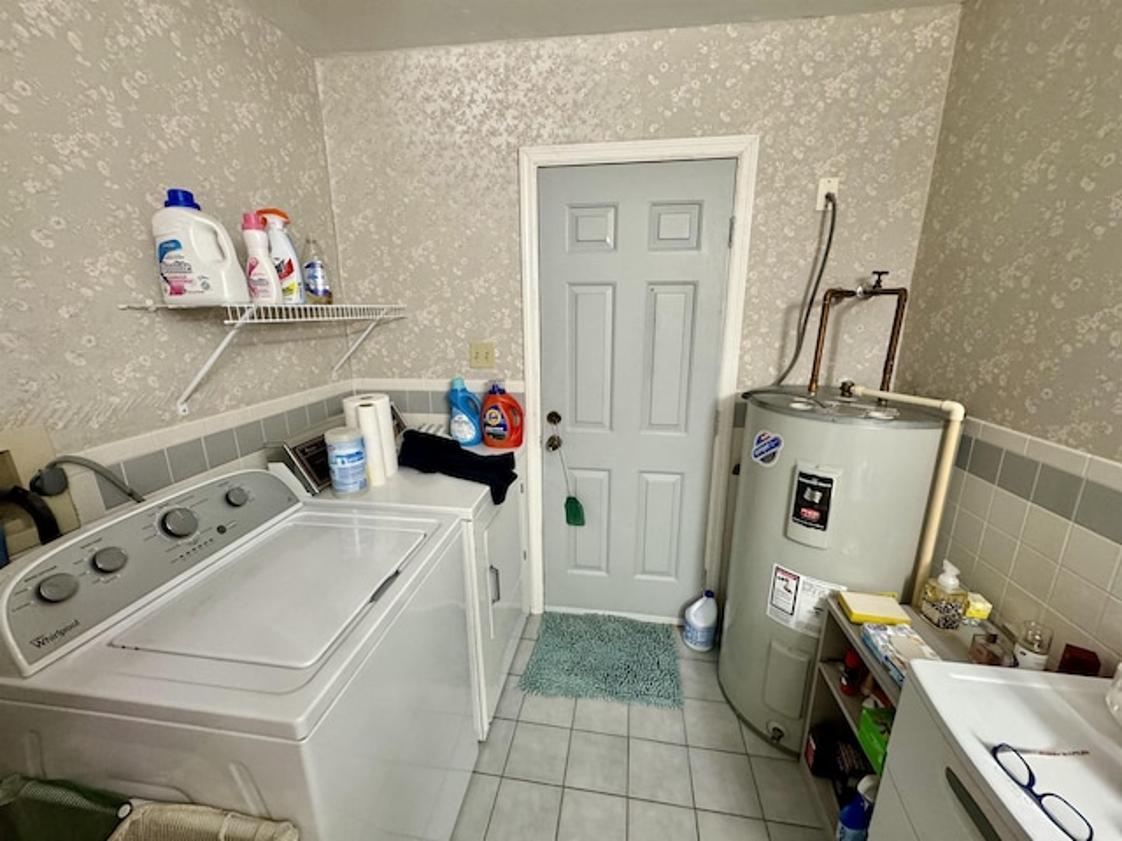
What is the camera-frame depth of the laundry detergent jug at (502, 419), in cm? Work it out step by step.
Edges: (497, 381), (497, 449)
Actual span across the view ≈ 28.7 cm
Span in the image = 449 − 381 = 68 px
Focal length ≈ 440 px
Distance = focal length × actual span / span in the image = 440 × 28.7 / 68 = 185.7 cm
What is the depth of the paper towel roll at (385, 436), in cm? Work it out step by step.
Edges: (379, 393), (395, 474)
Actual span across the view ≈ 28.8 cm
Span in the image = √((395 − 379)² + (474 − 393)²) = 83 px
Distance = focal length × actual span / span in the image = 440 × 28.8 / 83 = 152.7 cm
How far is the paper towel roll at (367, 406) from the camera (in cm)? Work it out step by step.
Edges: (343, 412), (379, 412)
Actual span across the view ≈ 12.0 cm
Span in the image = 379 − 343 = 36 px
Distance = focal length × actual span / span in the image = 440 × 12.0 / 36 = 146.7 cm
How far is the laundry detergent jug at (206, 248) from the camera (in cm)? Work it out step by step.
Edges: (187, 189), (187, 308)
Actual span across the view ≈ 28.4 cm
Span in the image = 308 − 189 = 119 px
Distance = focal length × actual span / span in the image = 440 × 28.4 / 119 = 105.0 cm
